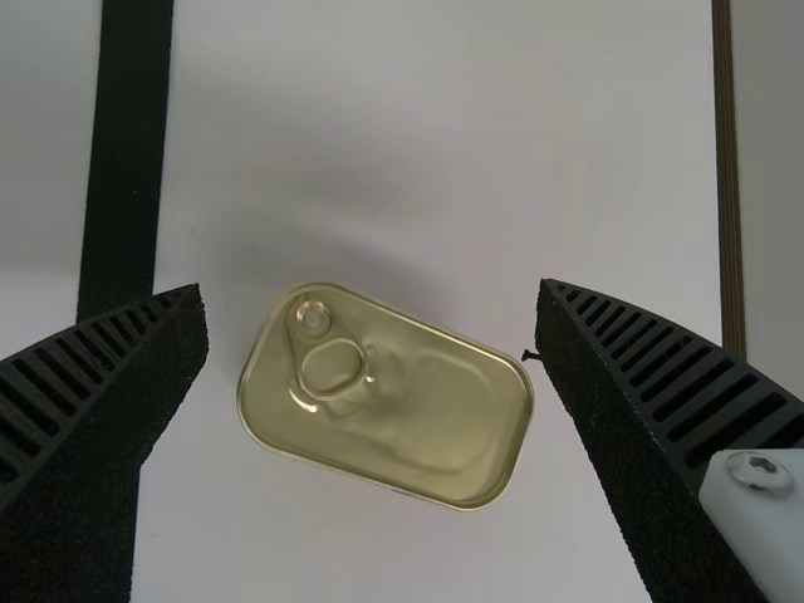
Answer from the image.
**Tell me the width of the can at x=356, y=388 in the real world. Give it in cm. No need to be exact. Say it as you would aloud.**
seven centimetres

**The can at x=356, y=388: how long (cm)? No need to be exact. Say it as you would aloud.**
thirteen centimetres

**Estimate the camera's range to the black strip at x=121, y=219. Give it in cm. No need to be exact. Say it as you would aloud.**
eighteen centimetres

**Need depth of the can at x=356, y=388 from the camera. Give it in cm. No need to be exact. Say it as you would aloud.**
twenty centimetres

